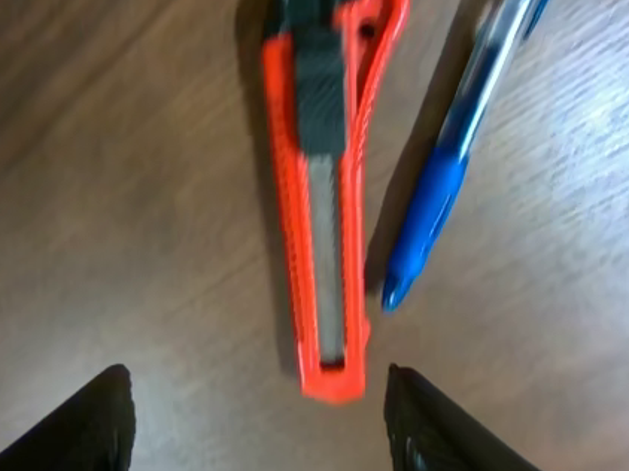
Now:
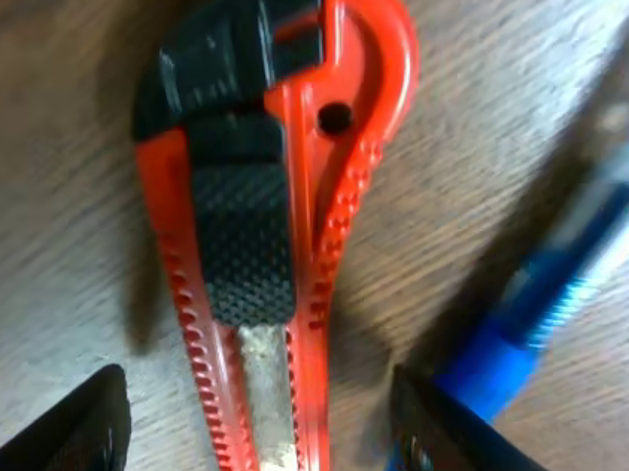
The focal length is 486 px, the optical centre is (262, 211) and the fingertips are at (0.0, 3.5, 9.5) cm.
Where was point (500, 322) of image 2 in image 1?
[439, 150]
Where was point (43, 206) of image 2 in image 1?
[197, 94]
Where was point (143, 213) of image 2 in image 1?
[256, 96]
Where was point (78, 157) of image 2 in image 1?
[219, 61]
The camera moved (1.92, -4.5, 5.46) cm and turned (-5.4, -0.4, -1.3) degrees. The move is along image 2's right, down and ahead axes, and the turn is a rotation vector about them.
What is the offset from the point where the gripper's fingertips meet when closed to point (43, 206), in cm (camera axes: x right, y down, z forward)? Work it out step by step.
Same point in image 1: (197, 94)
Lens distortion: small
Without the rotation = (197, 94) rotated by (5.4, 0.4, 1.3) degrees = (202, 43)
Shift in y = 43 − 206 = -163 px
Pixels from centre = 43 − 211 = -168 px
Depth = (focal length × move down − pixels from centre × move ahead) / shift = (486 × (-4.5) − (-168) × 5.46) / (-163) = (-2187 − (-917.28)) / (-163) = -1269.72 / (-163) = 7.8 cm
Right of the camera = (x − centre x) × depth / focal length = (43 − 262) × 7.8 / 486 = -3.5 cm
Down from the camera = (y − centre y) × depth / focal length = (206 − 211) × 7.8 / 486 = -0.1 cm
From the fingertips = (right, down, depth) − fingertips = (-3.5, -0.1, 7.8) − (0.0, 3.5, 9.5) = (-3.5, -3.6, -1.7) cm
Between the fingers? no
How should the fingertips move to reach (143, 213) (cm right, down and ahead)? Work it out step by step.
Same point in image 1: (256, 96)
Lens distortion: small
Without the rotation = (256, 96) rotated by (5.4, 0.4, 1.3) degrees = (262, 46)
Shift in y = 46 − 213 = -167 px
Pixels from centre = 46 − 211 = -165 px
Depth = (focal length × move down − pixels from centre × move ahead) / shift = (486 × (-4.5) − (-165) × 5.46) / (-167) = (-2187 − (-900.9)) / (-167) = -1286.1 / (-167) = 7.7 cm
Right of the camera = (x − centre x) × depth / focal length = (143 − 262) × 7.7 / 486 = -1.9 cm
Down from the camera = (y − centre y) × depth / focal length = (213 − 211) × 7.7 / 486 = 0.0 cm
From the fingertips = (right, down, depth) − fingertips = (-1.9, 0.0, 7.7) − (0.0, 3.5, 9.5) = (-1.9, -3.5, -1.8) cm
Between the fingers? no
